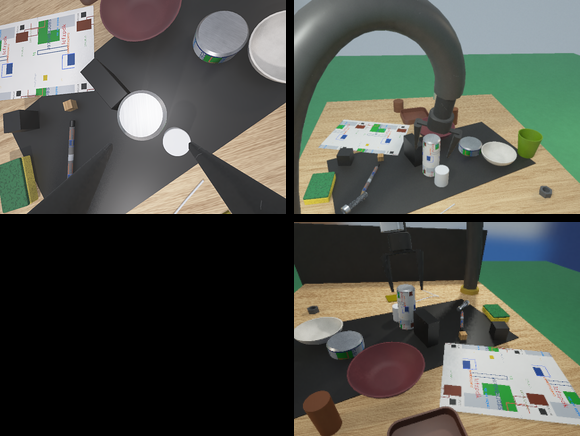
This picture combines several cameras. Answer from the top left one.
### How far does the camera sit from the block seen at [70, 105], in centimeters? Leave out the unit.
28.2

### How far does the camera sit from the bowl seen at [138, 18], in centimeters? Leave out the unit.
29.3

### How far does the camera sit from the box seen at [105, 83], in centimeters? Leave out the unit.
20.7

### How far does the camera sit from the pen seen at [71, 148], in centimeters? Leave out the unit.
28.2

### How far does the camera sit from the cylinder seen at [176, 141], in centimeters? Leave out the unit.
20.6

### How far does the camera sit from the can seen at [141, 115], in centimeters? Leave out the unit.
13.6

